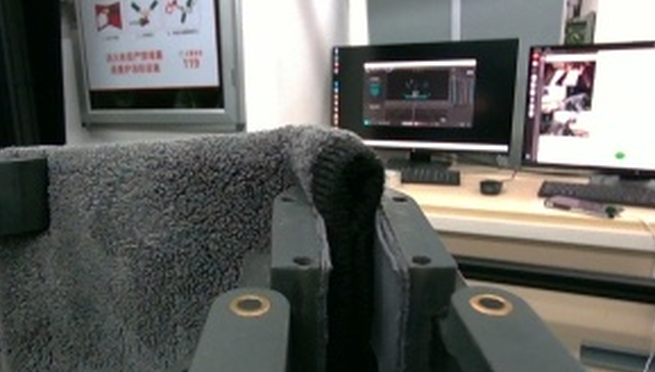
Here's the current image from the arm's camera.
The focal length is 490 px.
Could you work out the distance between the spot at 642,205 and the spot at 157,44, in m? Leave out the unit. Answer: 1.41
Which is closer: the spot at 320,175, the spot at 168,277? Answer: spot at 320,175
Give the depth of the spot at 157,44 relative to the camera. Measure in m. Leave out the unit. Answer: 1.49
What's the range from the camera to the spot at 164,48, in m? Leave out the unit. Answer: 1.48
What's the z-distance of the spot at 642,205 from the camera, in m? Leave out the unit. Answer: 1.27
